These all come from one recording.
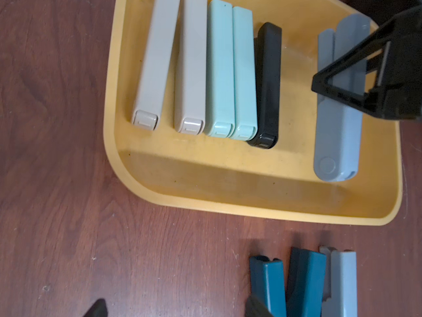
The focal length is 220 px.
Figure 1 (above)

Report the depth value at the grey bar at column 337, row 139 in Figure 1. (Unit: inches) About 9 inches from the camera.
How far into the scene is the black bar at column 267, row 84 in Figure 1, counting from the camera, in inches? The black bar at column 267, row 84 in Figure 1 sits about 11 inches away.
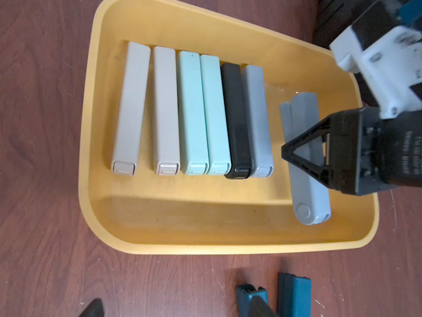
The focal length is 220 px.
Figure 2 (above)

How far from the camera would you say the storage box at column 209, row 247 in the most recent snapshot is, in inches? The storage box at column 209, row 247 in the most recent snapshot sits about 8 inches away.
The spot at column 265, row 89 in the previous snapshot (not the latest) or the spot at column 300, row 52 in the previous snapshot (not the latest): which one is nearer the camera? That's the spot at column 265, row 89 in the previous snapshot (not the latest).
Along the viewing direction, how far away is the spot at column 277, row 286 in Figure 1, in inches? Looks like 10 inches.
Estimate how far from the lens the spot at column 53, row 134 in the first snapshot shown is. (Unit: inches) 8 inches from the camera.
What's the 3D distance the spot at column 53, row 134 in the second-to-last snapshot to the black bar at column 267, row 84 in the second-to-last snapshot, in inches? Just about 9 inches.
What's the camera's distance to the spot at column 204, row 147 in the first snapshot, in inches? Close to 10 inches.
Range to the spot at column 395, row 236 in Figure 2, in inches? Approximately 16 inches.
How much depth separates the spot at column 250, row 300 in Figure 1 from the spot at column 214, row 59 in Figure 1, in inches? 6 inches, approximately.
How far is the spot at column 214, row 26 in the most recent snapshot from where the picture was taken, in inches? It's roughly 11 inches from the lens.
